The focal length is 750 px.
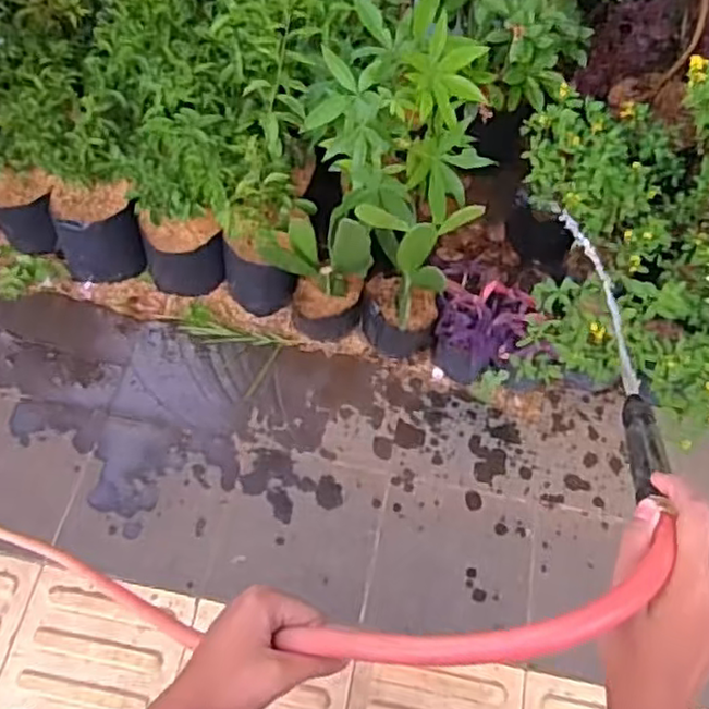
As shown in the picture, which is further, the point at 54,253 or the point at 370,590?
the point at 54,253

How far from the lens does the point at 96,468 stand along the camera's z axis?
1.487m

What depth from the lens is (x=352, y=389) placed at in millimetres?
1586

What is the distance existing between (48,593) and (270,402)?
1.686ft

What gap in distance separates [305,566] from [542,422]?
557 mm

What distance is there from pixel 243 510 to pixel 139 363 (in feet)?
1.256

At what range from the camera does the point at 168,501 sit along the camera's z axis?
1475 mm

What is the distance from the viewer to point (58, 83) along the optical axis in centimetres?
147.9

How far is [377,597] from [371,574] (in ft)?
0.129

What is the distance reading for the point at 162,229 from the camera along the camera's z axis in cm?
155.7

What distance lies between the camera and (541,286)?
4.654 ft

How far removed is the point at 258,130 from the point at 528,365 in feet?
2.263

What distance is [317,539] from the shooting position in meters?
1.447

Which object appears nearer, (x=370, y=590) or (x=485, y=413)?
(x=370, y=590)

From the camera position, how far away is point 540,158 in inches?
56.66

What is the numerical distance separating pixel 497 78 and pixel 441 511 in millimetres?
903

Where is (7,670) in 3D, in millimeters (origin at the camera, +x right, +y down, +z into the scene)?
(-571, 510, 1335)

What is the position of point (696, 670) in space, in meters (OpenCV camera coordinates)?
(0.189, 0.170, 0.430)

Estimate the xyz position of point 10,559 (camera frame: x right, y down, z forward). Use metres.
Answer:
(-0.604, 0.349, 1.397)

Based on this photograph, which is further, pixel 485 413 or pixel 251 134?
pixel 485 413

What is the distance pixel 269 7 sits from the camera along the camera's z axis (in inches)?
59.52
